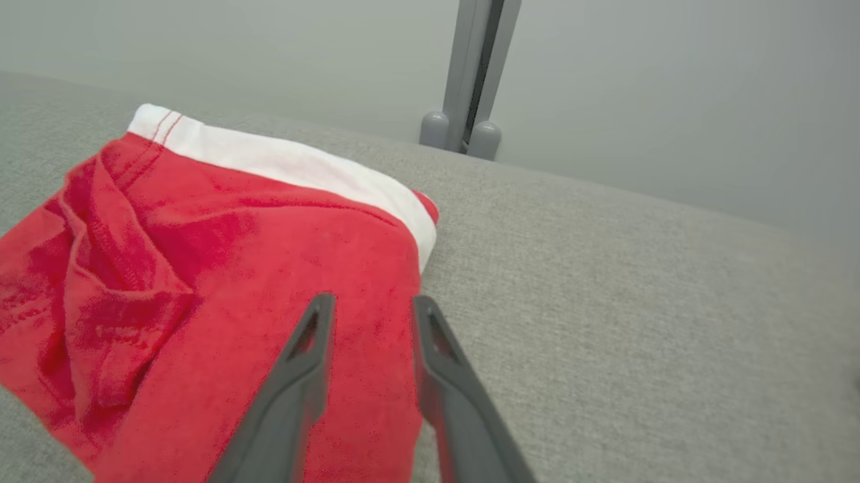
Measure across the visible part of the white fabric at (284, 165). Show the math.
Real span ≈ 15.2 cm
Endpoints: (156, 105), (435, 237)
Span in pixels = √((435 − 156)² + (237 − 105)²) = 309 px
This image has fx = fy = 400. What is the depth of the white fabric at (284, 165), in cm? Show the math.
Depth = focal length × real span ÷ span in pixels = 400 × 15.2 ÷ 309 = 19.7 cm
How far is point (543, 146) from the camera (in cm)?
51.7
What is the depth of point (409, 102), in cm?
53.3
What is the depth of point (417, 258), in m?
0.16
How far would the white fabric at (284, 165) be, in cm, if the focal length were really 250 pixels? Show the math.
Depth = focal length × real span ÷ span in pixels = 250 × 15.2 ÷ 309 = 12.3 cm
